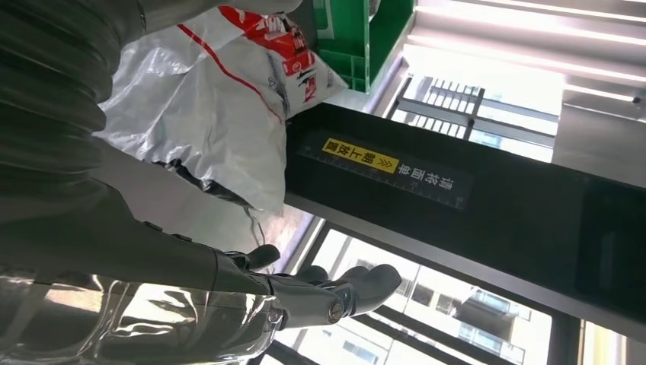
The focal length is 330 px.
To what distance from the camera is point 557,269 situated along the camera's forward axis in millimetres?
282

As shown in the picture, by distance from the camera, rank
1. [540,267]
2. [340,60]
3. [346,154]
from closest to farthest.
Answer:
[540,267] → [346,154] → [340,60]

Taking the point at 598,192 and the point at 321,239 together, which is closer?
the point at 598,192

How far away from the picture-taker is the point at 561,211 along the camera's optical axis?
0.309m

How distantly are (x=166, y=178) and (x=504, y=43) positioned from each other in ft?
10.991

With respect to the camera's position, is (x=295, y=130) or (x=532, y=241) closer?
(x=532, y=241)

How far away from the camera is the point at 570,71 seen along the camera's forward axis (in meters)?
2.769

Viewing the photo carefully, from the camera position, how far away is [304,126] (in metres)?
0.407

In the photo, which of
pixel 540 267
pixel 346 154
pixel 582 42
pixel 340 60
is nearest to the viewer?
pixel 540 267

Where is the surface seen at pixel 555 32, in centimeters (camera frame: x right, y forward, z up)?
(188.1, 261.1, 124.7)

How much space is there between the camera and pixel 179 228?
38.0 cm

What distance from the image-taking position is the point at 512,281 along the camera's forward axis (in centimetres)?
29.4

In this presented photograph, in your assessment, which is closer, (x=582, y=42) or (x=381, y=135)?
(x=381, y=135)

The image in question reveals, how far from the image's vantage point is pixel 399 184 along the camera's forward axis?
0.348 meters

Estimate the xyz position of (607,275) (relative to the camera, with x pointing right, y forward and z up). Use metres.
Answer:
(0.241, 0.274, -0.075)

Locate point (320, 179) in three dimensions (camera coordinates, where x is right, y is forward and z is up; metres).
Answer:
(-0.002, 0.365, 0.009)

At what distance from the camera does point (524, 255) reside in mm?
292

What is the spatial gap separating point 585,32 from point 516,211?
10.259 feet

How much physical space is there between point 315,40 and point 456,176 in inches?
12.90

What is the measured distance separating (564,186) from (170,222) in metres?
0.413

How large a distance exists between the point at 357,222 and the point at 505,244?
0.140m

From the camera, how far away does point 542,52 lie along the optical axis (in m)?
2.772

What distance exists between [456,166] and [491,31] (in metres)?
3.149
